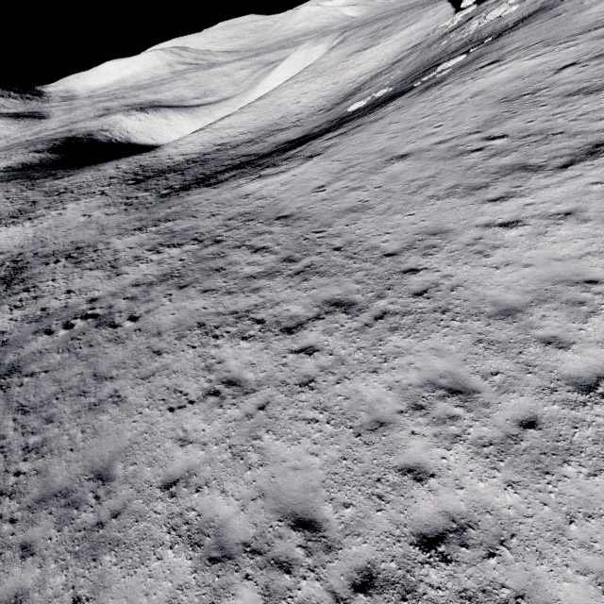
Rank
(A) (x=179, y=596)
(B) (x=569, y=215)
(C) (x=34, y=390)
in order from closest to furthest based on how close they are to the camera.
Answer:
(A) (x=179, y=596)
(B) (x=569, y=215)
(C) (x=34, y=390)

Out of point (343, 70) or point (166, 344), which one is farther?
point (343, 70)

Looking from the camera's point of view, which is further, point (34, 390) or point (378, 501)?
point (34, 390)

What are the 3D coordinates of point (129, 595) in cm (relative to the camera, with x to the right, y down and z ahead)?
(-339, 576, 594)

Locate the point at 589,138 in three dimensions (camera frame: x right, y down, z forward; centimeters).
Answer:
(997, -568, 1048)

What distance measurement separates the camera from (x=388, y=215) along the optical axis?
12195 millimetres

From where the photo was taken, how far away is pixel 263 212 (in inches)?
683

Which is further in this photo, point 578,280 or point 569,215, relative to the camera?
point 569,215

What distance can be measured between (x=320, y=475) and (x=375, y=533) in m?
1.43

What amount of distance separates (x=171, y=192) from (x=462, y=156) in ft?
88.9

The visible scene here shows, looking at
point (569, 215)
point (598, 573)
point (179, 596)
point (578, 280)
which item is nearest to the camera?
point (598, 573)

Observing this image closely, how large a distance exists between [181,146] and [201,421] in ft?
178

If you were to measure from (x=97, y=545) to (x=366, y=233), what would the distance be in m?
12.0

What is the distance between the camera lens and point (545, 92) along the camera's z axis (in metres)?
13.6

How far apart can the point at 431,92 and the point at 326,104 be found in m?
26.2

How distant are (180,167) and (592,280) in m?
44.7

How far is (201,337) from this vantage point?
10.9 meters

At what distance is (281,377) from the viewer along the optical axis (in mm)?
8492

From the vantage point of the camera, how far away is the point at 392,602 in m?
4.72

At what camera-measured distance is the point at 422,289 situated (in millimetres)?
8938

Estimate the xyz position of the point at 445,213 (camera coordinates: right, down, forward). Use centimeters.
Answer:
(517, -317, 1084)

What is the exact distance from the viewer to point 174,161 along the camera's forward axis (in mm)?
44438

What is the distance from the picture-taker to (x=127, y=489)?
24.9 ft
